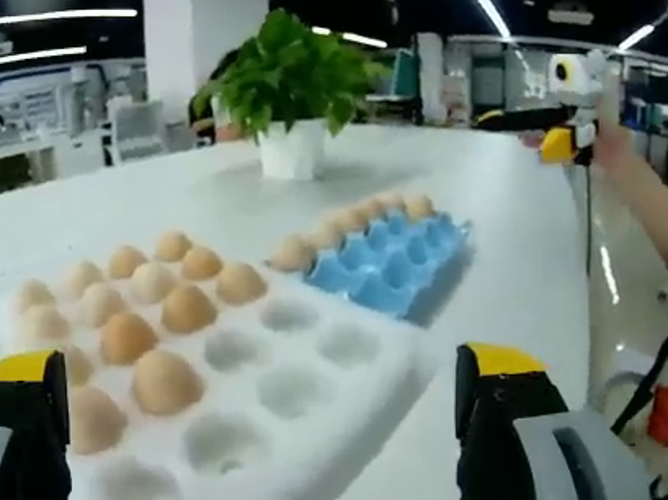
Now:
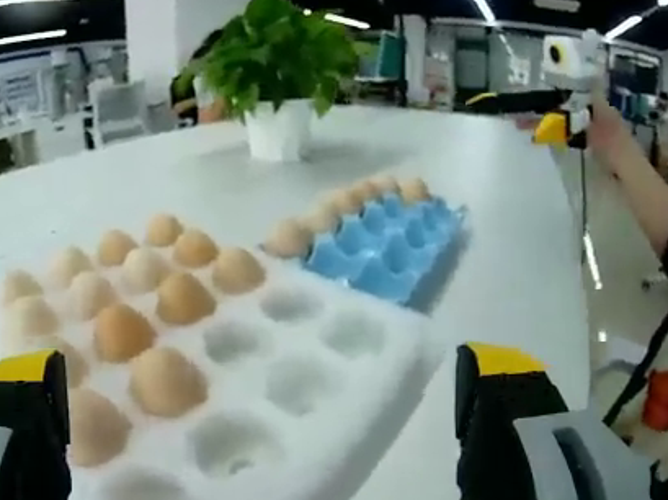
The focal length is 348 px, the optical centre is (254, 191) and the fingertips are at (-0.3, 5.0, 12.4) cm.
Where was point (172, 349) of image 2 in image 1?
[174, 355]
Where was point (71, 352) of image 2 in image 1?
[77, 355]
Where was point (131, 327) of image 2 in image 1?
[137, 334]
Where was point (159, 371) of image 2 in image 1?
[159, 374]
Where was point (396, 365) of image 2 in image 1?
[387, 375]
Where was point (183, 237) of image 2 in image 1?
[191, 253]
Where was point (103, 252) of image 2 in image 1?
[114, 266]
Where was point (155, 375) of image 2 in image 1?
[156, 376]
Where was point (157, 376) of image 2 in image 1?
[157, 378]
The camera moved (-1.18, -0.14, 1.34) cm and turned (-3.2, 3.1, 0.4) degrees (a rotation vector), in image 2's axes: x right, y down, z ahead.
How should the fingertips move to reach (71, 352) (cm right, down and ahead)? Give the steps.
Match in image 1: (77, 355)
Lens distortion: too large to triangulate
Estimated depth ≈ 16.8 cm
Right of the camera ≈ -10.8 cm
Down from the camera ≈ 9.5 cm
From the fingertips = (right, down, depth) − fingertips = (-10.8, 9.5, 16.8) − (-0.3, 5.0, 12.4) = (-10.5, 4.5, 4.4) cm
If I closed now, would that point be between the fingertips? no
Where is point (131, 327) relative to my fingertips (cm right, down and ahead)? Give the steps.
Match in image 1: (137, 334)
Lens distortion: too large to triangulate
Estimated depth ≈ 19.2 cm
Right of the camera ≈ -7.6 cm
Down from the camera ≈ 8.4 cm
From the fingertips = (right, down, depth) − fingertips = (-7.6, 8.4, 19.2) − (-0.3, 5.0, 12.4) = (-7.3, 3.4, 6.8) cm
If I closed now, would that point be between the fingertips? no
